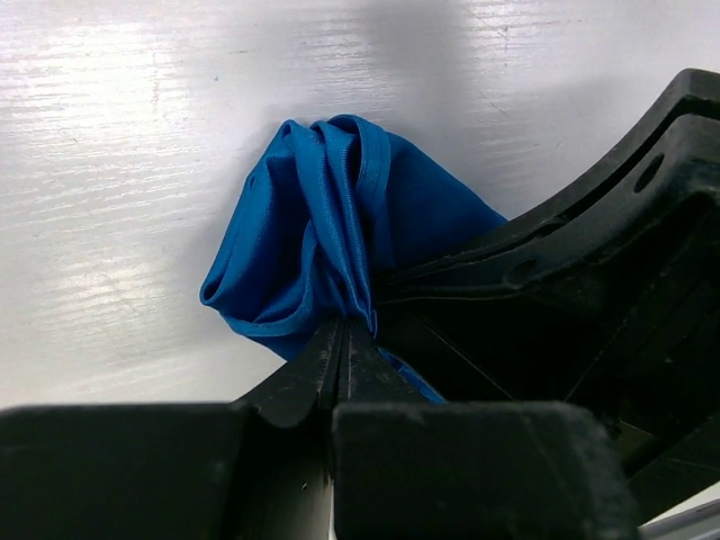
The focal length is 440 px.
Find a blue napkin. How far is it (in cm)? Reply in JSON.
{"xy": [343, 203], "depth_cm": 13.0}
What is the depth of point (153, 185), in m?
0.141
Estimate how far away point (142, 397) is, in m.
0.168
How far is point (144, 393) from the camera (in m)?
0.168
